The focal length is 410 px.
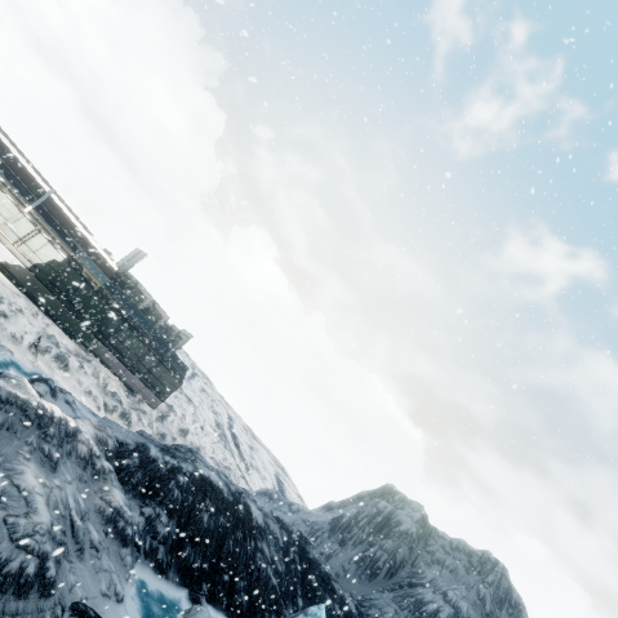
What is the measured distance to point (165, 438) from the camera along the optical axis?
88.3ft

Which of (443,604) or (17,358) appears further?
(443,604)

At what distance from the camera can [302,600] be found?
21546mm

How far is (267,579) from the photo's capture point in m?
18.7

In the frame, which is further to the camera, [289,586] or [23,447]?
[289,586]

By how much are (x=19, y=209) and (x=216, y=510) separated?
58.7 ft

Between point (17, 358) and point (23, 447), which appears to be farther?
point (17, 358)

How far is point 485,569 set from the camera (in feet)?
106

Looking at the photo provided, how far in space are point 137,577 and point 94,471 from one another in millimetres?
3261

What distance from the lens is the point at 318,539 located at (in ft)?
106

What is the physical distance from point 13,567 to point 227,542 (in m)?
11.7

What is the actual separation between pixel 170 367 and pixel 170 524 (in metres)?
14.6

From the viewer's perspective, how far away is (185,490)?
1640cm

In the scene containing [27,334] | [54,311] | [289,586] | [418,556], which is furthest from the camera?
[418,556]

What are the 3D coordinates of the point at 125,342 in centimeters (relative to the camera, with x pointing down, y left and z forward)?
(206, 1158, 2582)

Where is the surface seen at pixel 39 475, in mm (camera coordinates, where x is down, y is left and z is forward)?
(3764, 6152, 9449)

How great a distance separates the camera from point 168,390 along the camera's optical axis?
28.3m

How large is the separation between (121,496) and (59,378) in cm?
930

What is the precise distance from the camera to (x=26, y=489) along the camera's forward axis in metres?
8.64

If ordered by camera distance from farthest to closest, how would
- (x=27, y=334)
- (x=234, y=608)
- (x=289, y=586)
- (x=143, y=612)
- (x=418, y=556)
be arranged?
(x=418, y=556) → (x=289, y=586) → (x=27, y=334) → (x=234, y=608) → (x=143, y=612)

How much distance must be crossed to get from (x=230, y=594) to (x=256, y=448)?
44717 mm

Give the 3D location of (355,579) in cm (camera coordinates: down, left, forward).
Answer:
(1866, -314, 2979)

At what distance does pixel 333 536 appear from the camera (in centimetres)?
3261
